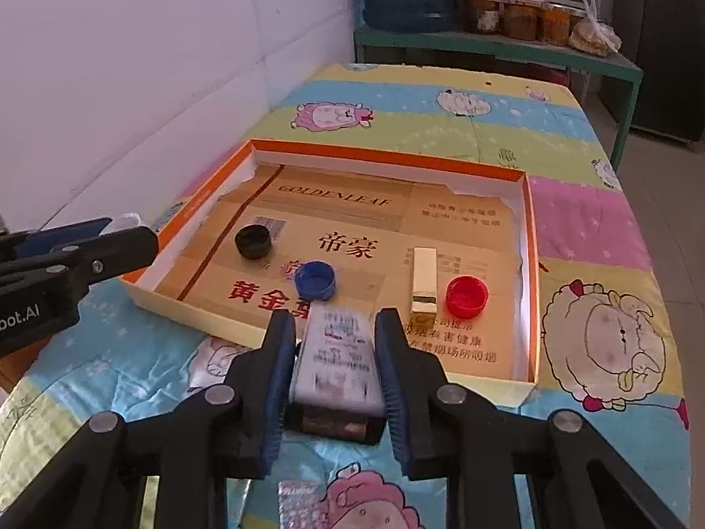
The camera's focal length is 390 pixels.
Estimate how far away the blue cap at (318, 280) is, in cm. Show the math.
Physical span ~ 3.1 cm
Edges: (294, 280), (335, 280)
Span in the image = 335 - 294 = 41 px
Depth = focal length * physical span / span in the image = 390 * 3.1 / 41 = 29.5 cm
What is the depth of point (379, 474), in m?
0.182
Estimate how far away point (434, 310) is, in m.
0.249
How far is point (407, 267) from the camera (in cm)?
30.3
